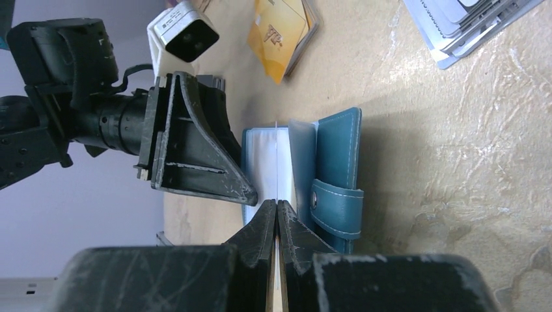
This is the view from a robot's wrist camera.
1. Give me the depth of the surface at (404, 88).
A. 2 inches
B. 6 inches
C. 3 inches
B
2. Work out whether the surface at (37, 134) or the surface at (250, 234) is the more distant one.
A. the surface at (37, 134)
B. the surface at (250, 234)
A
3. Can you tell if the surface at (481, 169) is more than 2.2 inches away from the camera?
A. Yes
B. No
A
